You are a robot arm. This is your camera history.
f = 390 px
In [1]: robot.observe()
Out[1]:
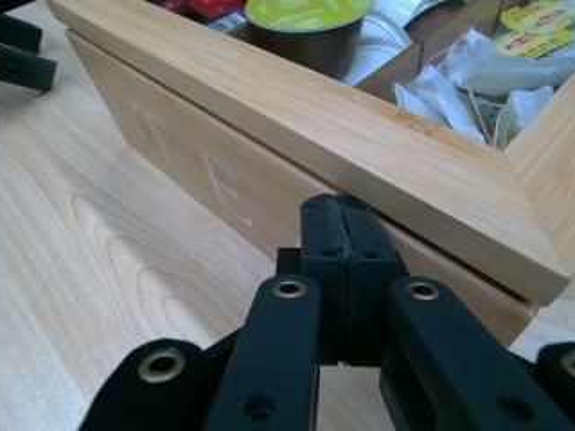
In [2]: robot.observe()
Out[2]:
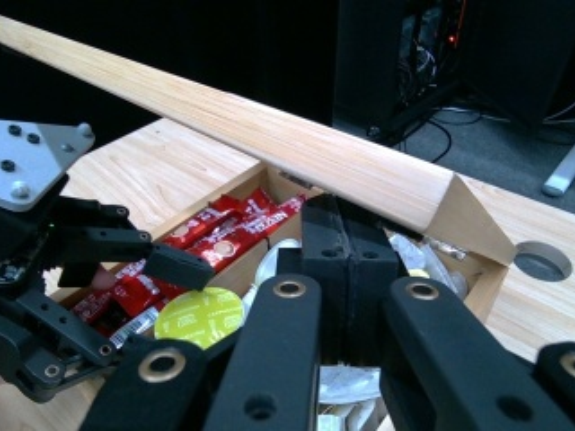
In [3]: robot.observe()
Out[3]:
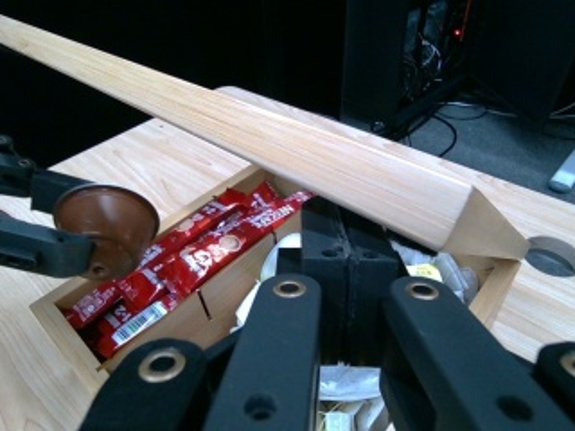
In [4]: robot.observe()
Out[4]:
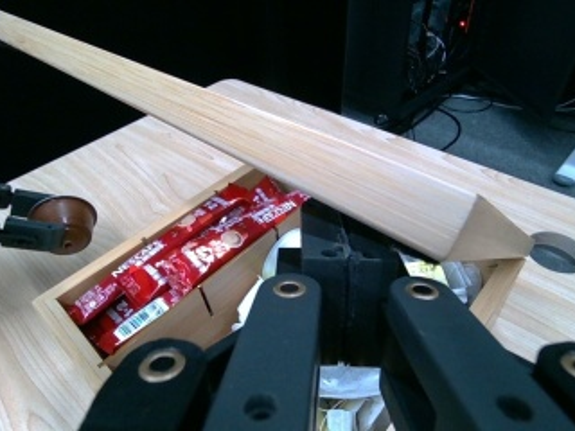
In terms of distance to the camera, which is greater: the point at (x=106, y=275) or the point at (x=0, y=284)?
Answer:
The point at (x=0, y=284)
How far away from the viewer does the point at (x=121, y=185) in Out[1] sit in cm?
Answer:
~22.9 centimeters
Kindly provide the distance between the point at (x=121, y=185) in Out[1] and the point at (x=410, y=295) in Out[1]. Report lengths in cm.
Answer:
~20.1 centimeters
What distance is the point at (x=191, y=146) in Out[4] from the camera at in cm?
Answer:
~52.4 centimeters
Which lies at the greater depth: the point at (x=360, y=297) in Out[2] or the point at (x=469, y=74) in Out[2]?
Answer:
The point at (x=469, y=74) in Out[2]
